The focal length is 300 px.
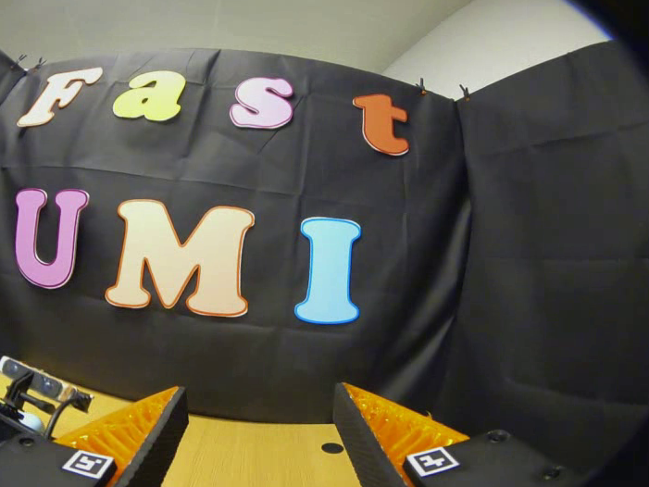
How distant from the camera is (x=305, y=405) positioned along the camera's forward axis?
70.3 cm

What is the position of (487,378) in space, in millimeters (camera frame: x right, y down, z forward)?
(497, 417, 683)

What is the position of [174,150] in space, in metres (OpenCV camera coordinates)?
(-0.412, -0.311, 0.730)

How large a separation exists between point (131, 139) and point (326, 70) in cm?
74.1

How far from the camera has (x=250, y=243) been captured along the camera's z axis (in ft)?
2.463

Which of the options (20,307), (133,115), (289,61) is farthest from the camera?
(289,61)

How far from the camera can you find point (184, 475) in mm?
354

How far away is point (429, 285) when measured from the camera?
0.867m

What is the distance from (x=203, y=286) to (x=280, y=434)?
1.612ft

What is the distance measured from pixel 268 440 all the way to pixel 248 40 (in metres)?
2.952

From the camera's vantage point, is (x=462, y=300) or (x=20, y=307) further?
(x=462, y=300)

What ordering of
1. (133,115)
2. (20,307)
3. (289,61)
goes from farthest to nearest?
(289,61), (133,115), (20,307)

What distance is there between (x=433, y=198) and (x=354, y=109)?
0.423 meters

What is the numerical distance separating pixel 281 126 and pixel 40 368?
1.141 m

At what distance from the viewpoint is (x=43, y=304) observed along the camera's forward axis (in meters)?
0.513

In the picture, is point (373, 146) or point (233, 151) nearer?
point (233, 151)

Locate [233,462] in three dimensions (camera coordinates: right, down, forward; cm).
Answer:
(-16.2, 53.1, 44.8)

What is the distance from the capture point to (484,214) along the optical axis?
0.874 metres

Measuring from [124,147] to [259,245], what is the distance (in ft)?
1.717

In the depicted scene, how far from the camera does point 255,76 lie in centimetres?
86.8

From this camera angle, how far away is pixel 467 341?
80.3 centimetres

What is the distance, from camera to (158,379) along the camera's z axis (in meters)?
0.603
